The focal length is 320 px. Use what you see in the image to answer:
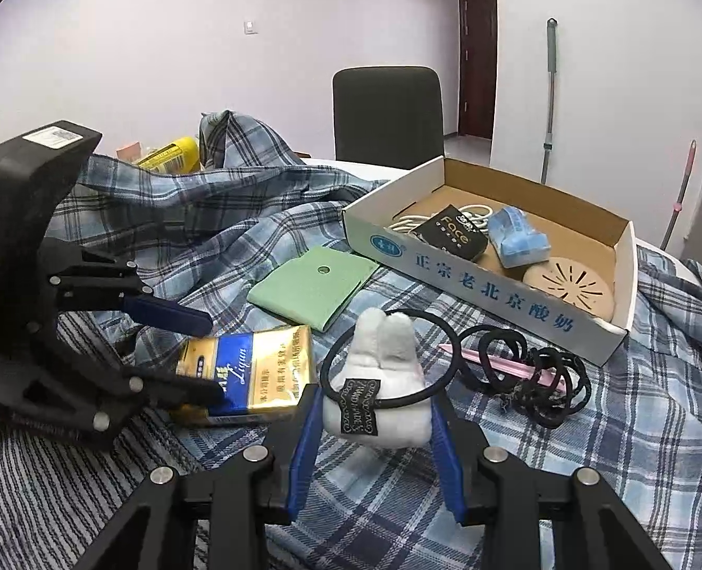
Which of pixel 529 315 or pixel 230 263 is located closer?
pixel 529 315

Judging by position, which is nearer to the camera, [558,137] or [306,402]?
[306,402]

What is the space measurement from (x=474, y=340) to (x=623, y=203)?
4.231 feet

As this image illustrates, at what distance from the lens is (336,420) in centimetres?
10.7

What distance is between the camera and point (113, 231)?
0.825 feet

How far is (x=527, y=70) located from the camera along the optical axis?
917mm

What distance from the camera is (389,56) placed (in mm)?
2286

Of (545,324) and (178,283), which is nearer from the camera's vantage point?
(545,324)

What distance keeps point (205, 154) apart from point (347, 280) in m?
0.277

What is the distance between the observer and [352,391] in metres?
0.107

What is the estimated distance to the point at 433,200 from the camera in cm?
35.8

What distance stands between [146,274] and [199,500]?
0.286 meters

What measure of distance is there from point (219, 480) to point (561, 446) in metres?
0.171

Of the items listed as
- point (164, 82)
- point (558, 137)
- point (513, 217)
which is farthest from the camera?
point (164, 82)

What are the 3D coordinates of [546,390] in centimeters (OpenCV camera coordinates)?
(10.6, 5.6, 14.4)

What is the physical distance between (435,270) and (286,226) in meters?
0.146

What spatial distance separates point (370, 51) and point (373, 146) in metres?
1.773

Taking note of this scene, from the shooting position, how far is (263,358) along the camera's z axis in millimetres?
176

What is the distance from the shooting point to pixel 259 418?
0.513 ft

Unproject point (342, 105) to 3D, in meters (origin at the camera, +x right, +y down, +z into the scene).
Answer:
(-0.037, -0.611, 0.967)

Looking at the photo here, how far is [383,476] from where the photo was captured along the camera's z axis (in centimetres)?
13.7

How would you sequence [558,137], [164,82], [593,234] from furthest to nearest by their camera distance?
[164,82] > [558,137] > [593,234]

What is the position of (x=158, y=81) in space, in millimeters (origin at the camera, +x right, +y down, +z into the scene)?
(-942, -1004, 1116)
